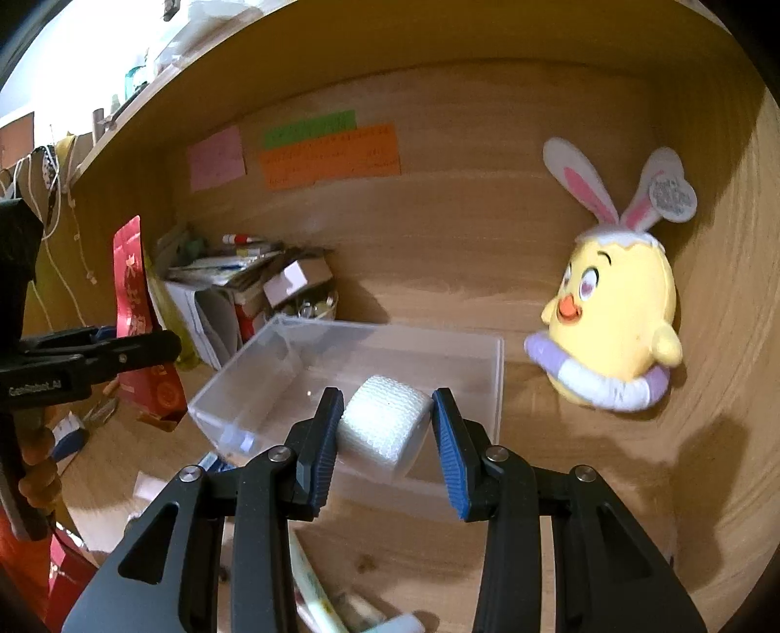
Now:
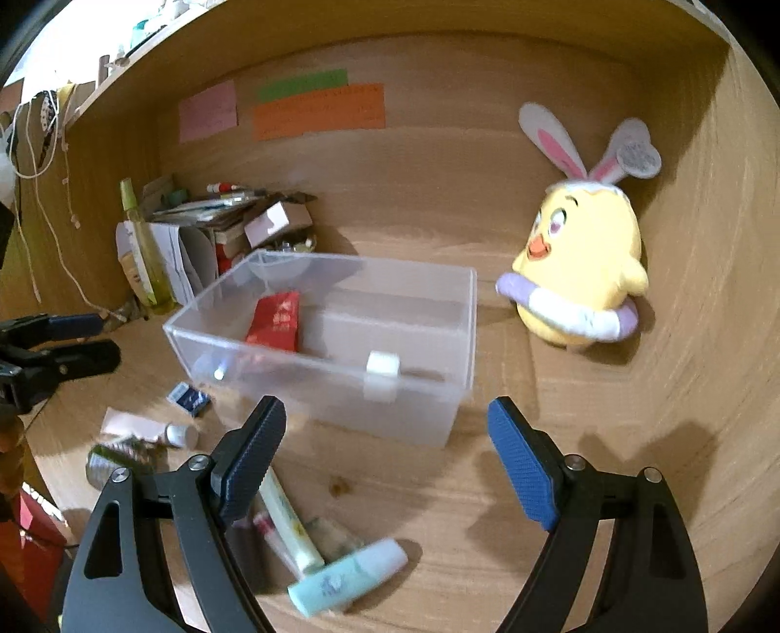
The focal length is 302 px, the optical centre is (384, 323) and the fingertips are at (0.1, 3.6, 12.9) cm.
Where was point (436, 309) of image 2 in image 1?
[462, 380]
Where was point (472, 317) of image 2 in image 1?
[498, 391]
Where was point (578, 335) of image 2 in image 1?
[607, 408]
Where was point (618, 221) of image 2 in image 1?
[652, 280]
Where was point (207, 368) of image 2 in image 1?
[233, 439]
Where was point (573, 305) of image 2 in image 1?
[603, 378]
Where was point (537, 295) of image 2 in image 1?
[567, 368]
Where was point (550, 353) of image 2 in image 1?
[579, 414]
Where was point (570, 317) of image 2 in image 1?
[600, 391]
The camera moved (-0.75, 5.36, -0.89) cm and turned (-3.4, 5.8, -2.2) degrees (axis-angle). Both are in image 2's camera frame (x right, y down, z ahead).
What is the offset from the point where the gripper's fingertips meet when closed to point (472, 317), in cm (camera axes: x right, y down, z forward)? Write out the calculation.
In image 1: (498, 391)
Lens distortion: too large to triangulate
Depth ≈ 22.4 cm
Right of the camera ≈ 6.7 cm
Down from the camera ≈ -0.5 cm
Offset = (right, down, depth) - fingertips = (6.7, -0.5, 22.4) - (0.1, 3.6, 12.9) = (6.6, -4.1, 9.5) cm
Between the fingers? no
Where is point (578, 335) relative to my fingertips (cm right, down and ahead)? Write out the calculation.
In image 1: (607, 408)
Lens distortion: too large to triangulate
Depth ≈ 21.9 cm
Right of the camera ≈ 16.5 cm
Down from the camera ≈ 1.0 cm
Offset = (right, down, depth) - fingertips = (16.5, 1.0, 21.9) - (0.1, 3.6, 12.9) = (16.4, -2.6, 9.0) cm
Between the fingers? no
